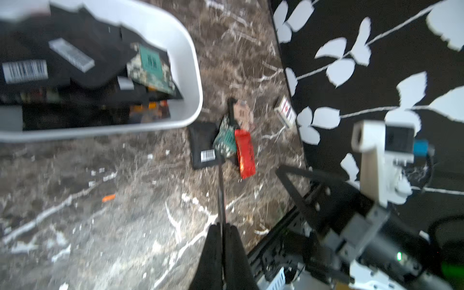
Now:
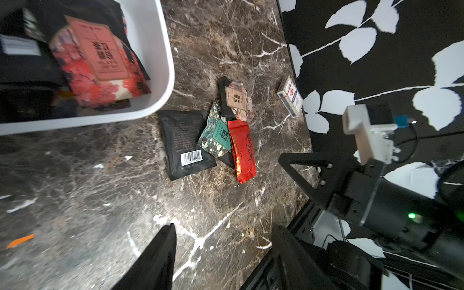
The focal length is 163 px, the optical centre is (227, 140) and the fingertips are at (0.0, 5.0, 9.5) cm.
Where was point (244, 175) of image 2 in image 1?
[246, 172]
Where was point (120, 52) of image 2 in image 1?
[168, 83]
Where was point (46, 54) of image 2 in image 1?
[136, 86]
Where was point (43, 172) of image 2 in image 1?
[120, 157]
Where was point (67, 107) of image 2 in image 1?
[136, 117]
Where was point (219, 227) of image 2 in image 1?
[226, 210]
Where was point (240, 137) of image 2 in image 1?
[243, 143]
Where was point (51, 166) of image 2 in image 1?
[125, 153]
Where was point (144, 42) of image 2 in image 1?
[181, 75]
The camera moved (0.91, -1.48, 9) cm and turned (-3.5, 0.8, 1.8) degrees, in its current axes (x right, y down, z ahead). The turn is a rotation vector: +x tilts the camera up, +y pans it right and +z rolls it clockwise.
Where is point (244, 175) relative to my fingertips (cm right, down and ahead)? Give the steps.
Same point in image 1: (246, 172)
Lens distortion: small
Corrected for the turn = (246, 172) rotated by (3.5, -0.8, -1.8) degrees = (244, 161)
Parallax in y = 161 - 175 = -14 px
Pixels from centre = 161 - 140 = 21 px
Depth = (focal length * move down - pixels from centre * move ahead) / parallax = (163 * (-1.48) - 21 * 9) / (-14) = (-241.24 - 189) / (-14) = -430.24 / (-14) = 30.7 cm
Right of the camera: about 3.2 cm
Down from the camera: about 6.1 cm
Offset = (right, down, depth) - fingertips = (3.2, 6.1, 30.7) - (0.0, 5.0, 9.5) = (3.2, 1.1, 21.2) cm
Would the fingertips close on that exact spot? no
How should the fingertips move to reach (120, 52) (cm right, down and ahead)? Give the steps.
Same point in image 1: (168, 83)
Lens distortion: small
Corrected for the turn = (168, 83) rotated by (3.5, -0.8, -1.8) degrees = (162, 73)
Parallax in x = 162 - 120 = 42 px
Pixels from centre = 162 - 227 = -65 px
Depth = (focal length * move right - pixels from centre * move ahead) / parallax = (163 * 0.91 - (-65) * 9) / 42 = (148.33 - (-585)) / 42 = 733.33 / 42 = 17.5 cm
Right of the camera: about -11.6 cm
Down from the camera: about -8.9 cm
Offset = (right, down, depth) - fingertips = (-11.6, -8.9, 17.5) - (0.0, 5.0, 9.5) = (-11.6, -13.9, 8.0) cm
Would the fingertips close on that exact spot? no
